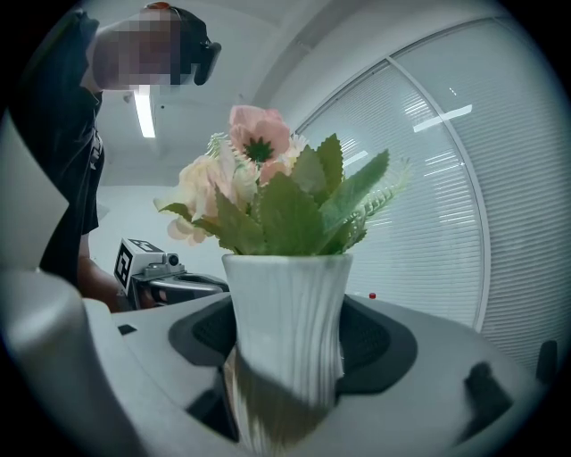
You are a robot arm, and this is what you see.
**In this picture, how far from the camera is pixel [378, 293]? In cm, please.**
About 65 centimetres.

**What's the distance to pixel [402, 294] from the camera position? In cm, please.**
About 54 centimetres.

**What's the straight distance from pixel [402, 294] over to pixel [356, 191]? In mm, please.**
About 842 millimetres.

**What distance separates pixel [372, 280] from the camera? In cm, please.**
About 69 centimetres.

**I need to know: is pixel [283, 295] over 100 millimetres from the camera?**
No.

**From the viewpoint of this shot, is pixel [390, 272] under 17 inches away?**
No.

